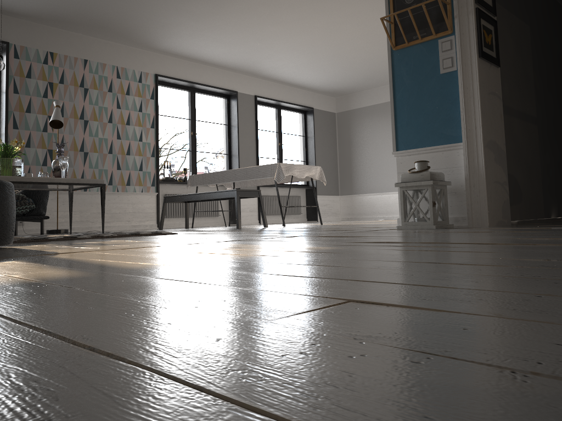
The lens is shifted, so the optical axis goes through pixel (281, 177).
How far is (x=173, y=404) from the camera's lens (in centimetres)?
28

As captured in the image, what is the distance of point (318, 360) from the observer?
0.36 m

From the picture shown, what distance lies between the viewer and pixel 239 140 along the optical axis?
9.48 m

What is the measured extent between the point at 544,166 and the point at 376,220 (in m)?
3.88

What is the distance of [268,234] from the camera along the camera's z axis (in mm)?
3174

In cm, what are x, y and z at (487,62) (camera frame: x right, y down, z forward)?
(148, -83, 349)

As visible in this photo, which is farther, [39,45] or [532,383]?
[39,45]

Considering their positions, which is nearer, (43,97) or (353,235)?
(353,235)

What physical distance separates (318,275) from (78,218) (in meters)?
6.96

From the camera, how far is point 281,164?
5.97m

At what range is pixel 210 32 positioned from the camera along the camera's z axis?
7.47m

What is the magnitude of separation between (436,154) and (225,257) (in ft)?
8.50

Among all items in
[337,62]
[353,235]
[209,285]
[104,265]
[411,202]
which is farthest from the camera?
[337,62]

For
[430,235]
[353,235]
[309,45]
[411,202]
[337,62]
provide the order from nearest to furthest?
1. [430,235]
2. [353,235]
3. [411,202]
4. [309,45]
5. [337,62]

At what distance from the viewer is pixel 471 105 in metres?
3.37

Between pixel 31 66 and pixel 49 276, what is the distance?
679 centimetres

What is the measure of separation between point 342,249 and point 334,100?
34.7 ft

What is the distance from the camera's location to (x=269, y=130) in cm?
5413

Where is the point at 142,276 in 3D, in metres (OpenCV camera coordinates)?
(-0.28, 0.20, 0.97)

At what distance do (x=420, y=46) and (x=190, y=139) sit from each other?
5.91 m

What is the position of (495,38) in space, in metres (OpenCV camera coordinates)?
(1.60, -1.04, 3.62)

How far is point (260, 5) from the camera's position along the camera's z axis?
6.59 meters

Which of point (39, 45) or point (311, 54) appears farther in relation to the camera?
point (311, 54)
